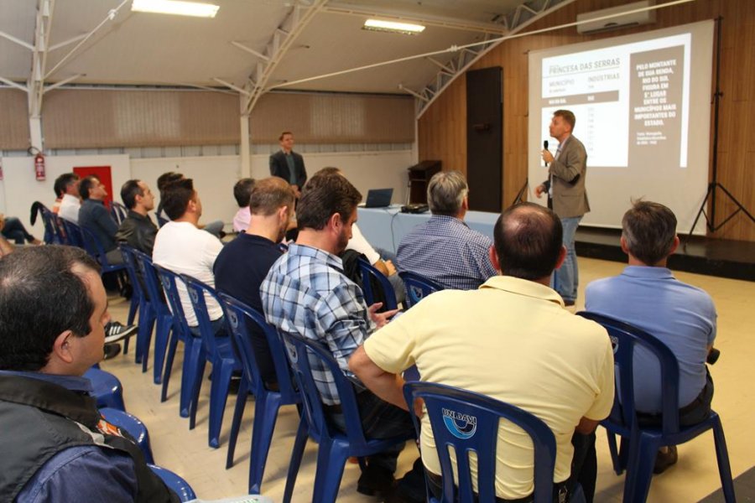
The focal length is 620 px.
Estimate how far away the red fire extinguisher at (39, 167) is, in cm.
823.4
